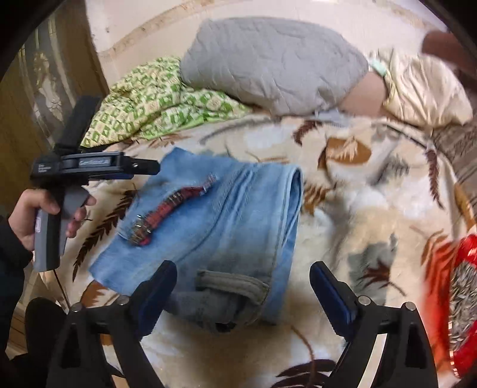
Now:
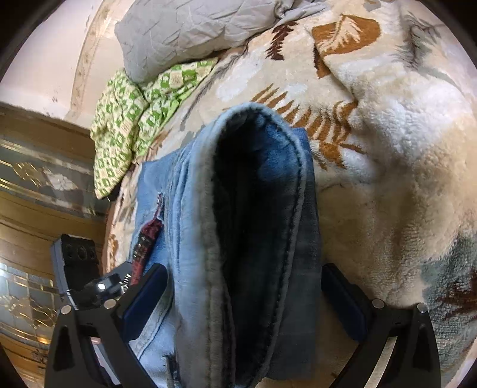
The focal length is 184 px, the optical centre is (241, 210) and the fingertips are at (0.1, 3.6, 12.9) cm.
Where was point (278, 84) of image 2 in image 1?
[291, 160]
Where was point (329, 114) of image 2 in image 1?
[315, 188]
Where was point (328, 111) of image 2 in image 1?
[316, 187]
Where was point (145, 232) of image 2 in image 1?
[182, 191]
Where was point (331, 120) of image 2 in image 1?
[315, 192]
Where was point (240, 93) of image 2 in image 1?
[263, 149]
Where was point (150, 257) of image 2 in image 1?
[179, 207]
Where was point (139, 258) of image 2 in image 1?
[171, 203]
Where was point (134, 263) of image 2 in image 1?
[164, 204]
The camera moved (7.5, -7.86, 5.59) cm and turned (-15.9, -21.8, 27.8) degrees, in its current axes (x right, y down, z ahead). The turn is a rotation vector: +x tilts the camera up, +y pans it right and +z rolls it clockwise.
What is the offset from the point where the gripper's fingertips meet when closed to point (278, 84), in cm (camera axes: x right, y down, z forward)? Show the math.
In image 1: (291, 160)
Lens distortion: too large to triangulate
Depth by eye ≈ 16.9 cm
Right of the camera ≈ 4.2 cm
Down from the camera ≈ -14.2 cm
From the fingertips = (right, down, depth) - fingertips = (4.2, -14.2, 16.9) - (0.1, 3.6, 12.9) = (4.1, -17.8, 4.0) cm
Would the fingertips close on that exact spot? no
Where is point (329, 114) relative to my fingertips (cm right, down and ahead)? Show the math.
In image 1: (315, 188)
Lens distortion: too large to triangulate
Depth by eye ≈ 11.4 cm
Right of the camera ≈ 6.7 cm
Down from the camera ≈ -7.3 cm
From the fingertips = (right, down, depth) - fingertips = (6.7, -7.3, 11.4) - (0.1, 3.6, 12.9) = (6.6, -10.9, -1.5) cm
Would the fingertips close on that exact spot? no
